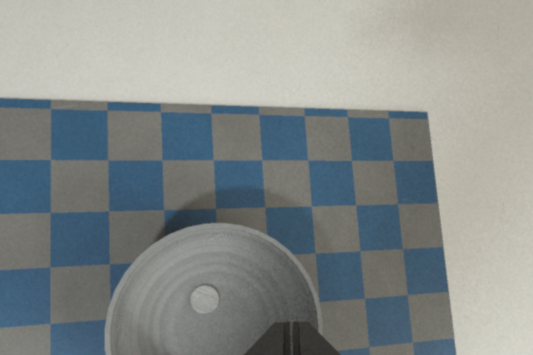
To line up with the bowl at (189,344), the gripper must shift left.
Ignoring sideways offset, the point at (463,285) is ahead of the fingertips along the gripper's axis by 22.9 cm.
Moving straight along its axis, the tool tip reaches the level of the bowl after 15.8 cm.
With respect to the gripper tips, the lateral displacement of the coin is 6.2 cm left.
In this image, the point at (463,285) sits on the gripper's right.
The lateral shift required before the jaws line up with the point at (178,241) is 7.4 cm left.
